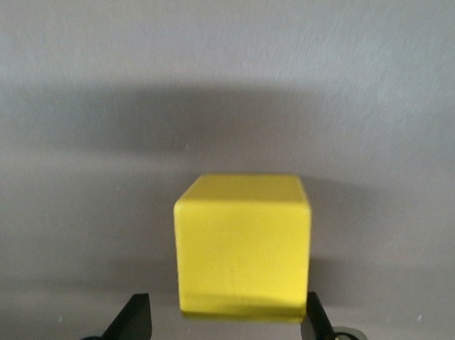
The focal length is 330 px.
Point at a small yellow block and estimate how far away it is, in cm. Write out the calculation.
Position in the image: (243, 224)
Edge pixels: (176, 245), (308, 249)
Size in pixels = √((308 − 176)² + (249 − 245)²) = 132 px
Physical size ≈ 5.0 cm
Depth = focal length × physical size / size in pixels = 330 × 5.0 / 132 = 12.5 cm
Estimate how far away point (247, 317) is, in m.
0.129
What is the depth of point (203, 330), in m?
0.187
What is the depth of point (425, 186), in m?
0.157
